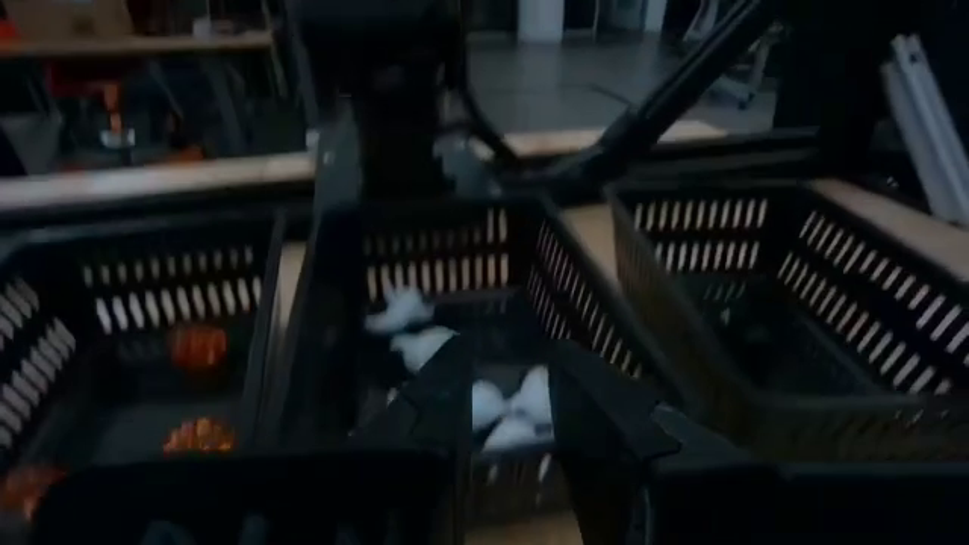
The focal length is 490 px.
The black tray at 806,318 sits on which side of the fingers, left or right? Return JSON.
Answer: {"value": "right"}
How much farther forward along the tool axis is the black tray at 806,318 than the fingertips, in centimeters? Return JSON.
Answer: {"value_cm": 12.3}
